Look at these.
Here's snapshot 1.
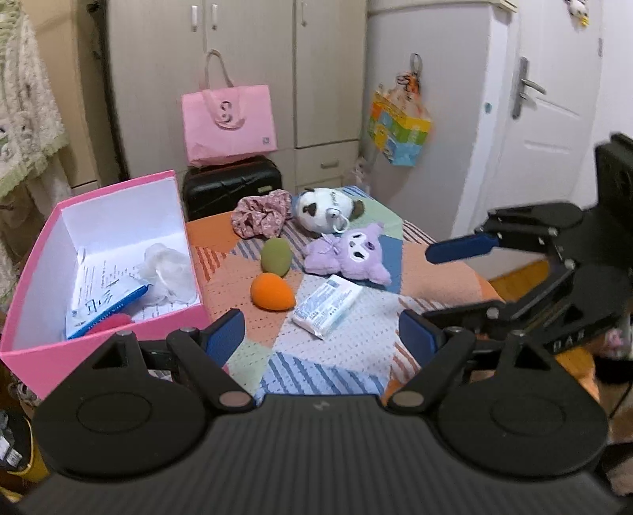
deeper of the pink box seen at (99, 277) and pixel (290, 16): pixel (290, 16)
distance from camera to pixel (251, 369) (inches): 10.4
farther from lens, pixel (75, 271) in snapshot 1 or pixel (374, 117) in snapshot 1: pixel (374, 117) in snapshot 1
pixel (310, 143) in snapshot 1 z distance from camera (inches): 49.4
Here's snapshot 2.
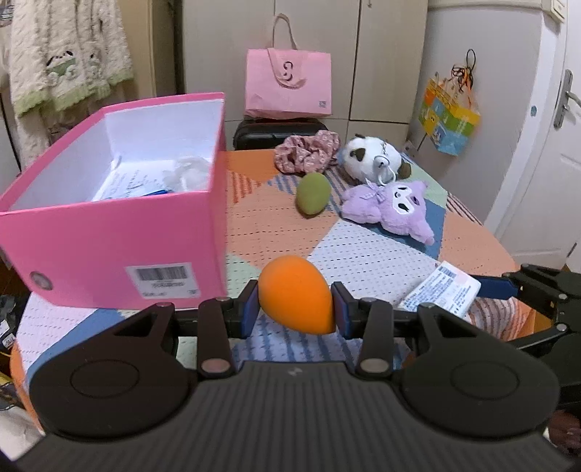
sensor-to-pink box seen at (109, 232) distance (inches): 5.6
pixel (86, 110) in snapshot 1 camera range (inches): 31.2
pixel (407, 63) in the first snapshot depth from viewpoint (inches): 37.2
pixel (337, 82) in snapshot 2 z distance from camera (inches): 40.3
